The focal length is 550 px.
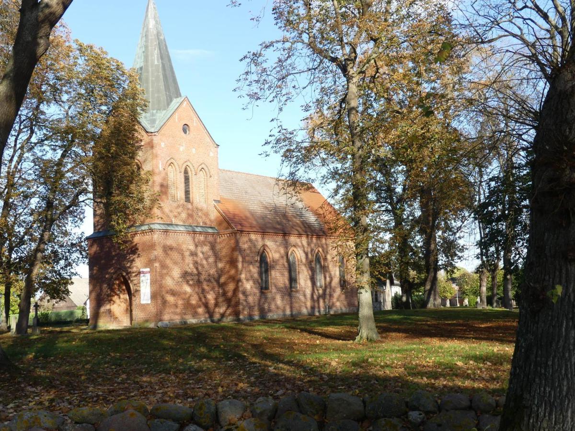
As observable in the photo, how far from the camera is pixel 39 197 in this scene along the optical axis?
2577 cm

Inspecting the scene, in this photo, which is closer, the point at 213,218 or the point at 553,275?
the point at 553,275

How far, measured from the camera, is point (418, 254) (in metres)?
34.8

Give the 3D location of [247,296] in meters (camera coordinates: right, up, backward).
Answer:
(-2.45, -4.97, -33.91)

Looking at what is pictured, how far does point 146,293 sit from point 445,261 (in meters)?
19.0

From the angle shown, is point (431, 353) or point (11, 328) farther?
point (11, 328)

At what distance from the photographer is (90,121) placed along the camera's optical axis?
25.1 metres

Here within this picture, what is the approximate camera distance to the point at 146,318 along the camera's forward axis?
30.0 meters

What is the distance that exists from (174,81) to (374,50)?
21.1m

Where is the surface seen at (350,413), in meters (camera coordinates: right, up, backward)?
(0.86, -2.72, -7.59)

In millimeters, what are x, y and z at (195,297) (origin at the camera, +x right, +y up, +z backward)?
(-5326, -4770, -32156)

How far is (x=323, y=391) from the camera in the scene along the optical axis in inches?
381

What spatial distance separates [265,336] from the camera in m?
20.6

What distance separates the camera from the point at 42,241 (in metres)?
26.4

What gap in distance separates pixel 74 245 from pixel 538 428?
3111 cm

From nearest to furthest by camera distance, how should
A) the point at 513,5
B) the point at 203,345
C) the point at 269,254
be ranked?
the point at 513,5, the point at 203,345, the point at 269,254

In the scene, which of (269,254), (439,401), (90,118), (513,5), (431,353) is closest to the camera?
(513,5)

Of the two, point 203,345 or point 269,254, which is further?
point 269,254

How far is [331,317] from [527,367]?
27091 millimetres

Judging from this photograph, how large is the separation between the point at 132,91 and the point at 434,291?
23.2 m

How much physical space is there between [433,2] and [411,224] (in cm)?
1143

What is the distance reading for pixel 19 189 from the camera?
2547cm

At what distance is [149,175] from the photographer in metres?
28.0
